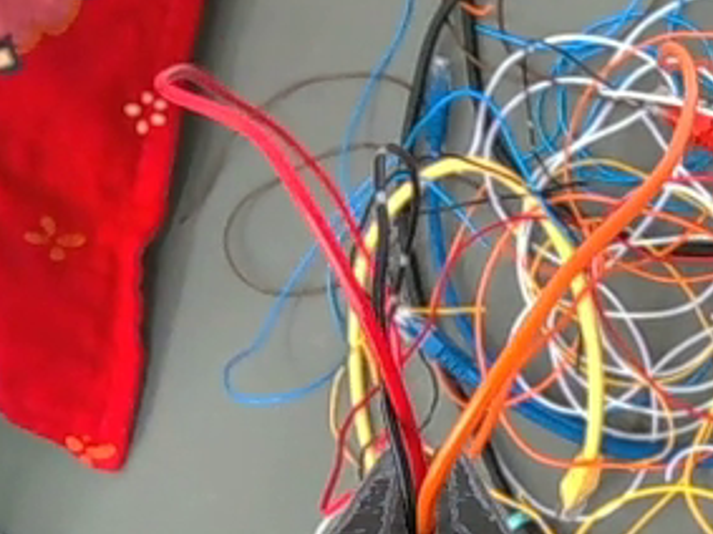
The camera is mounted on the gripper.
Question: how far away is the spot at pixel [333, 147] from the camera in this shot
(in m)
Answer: 0.541 m.

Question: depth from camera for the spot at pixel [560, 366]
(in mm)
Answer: 440 mm.

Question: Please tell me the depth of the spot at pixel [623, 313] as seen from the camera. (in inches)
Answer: 17.0 in.

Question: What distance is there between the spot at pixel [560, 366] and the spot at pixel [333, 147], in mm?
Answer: 181 mm.

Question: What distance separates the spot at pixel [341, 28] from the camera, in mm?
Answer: 555 mm.

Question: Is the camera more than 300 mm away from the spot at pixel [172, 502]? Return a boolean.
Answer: True

